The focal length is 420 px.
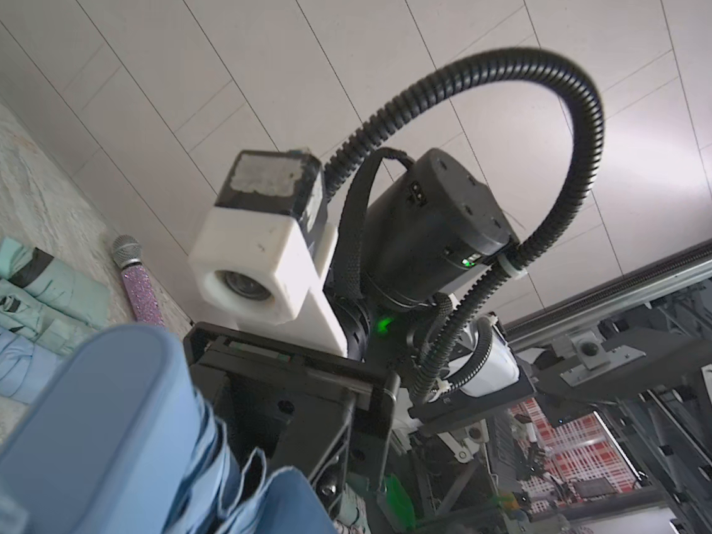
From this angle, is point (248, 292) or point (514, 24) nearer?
point (248, 292)

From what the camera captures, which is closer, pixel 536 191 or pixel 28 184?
pixel 28 184

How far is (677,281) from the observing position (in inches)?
33.08

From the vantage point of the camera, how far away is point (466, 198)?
245 millimetres

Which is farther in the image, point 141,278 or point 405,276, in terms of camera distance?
point 141,278

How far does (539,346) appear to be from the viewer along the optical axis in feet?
2.95

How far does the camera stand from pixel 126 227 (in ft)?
2.39

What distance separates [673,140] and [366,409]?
29.80 inches

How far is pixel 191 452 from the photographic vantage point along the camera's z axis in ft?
0.28

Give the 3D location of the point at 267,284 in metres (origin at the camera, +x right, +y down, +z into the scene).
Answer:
(-0.029, 0.006, 0.134)

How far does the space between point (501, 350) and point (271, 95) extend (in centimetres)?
47.6

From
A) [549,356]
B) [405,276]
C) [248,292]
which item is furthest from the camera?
[549,356]

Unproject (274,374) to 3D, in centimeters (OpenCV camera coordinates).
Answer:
(-3.5, 4.3, 17.3)

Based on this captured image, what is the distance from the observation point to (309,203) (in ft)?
0.48

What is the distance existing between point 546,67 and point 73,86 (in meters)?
0.73

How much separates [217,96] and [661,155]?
669 millimetres

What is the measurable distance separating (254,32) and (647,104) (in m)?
0.56

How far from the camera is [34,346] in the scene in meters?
0.39

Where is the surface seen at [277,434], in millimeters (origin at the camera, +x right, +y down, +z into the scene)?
(-34, 68, 176)

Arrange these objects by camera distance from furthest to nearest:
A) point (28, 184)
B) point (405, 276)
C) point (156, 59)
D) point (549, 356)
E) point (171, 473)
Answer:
point (549, 356) → point (156, 59) → point (28, 184) → point (405, 276) → point (171, 473)

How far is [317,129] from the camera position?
2.309 feet

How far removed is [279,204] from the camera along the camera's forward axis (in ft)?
0.46

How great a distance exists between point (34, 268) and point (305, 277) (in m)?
0.47
